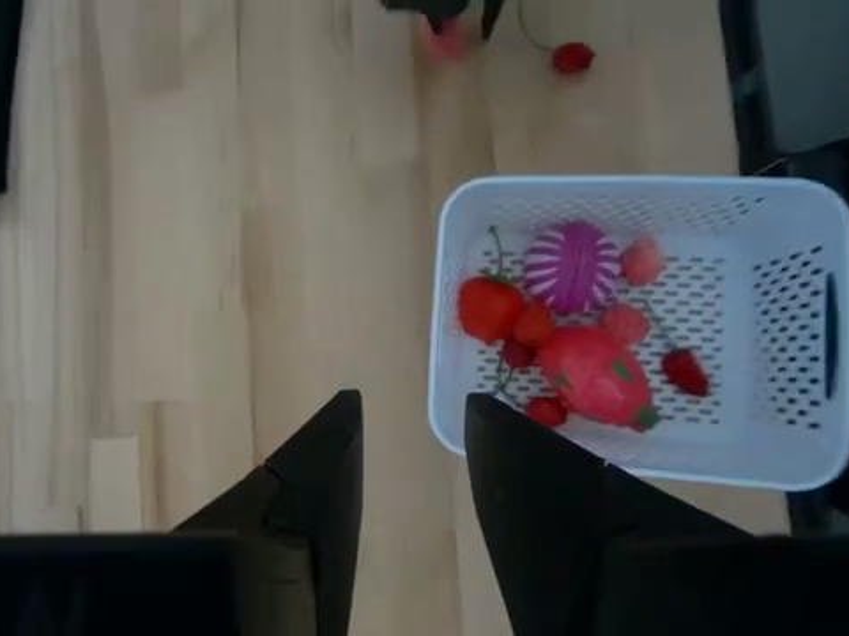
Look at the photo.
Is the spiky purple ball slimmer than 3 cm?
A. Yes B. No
B
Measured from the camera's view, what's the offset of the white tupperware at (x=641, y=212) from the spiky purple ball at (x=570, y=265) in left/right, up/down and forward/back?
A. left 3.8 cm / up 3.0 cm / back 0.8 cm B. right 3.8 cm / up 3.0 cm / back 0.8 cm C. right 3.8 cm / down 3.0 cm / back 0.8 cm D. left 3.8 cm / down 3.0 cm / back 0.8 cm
B
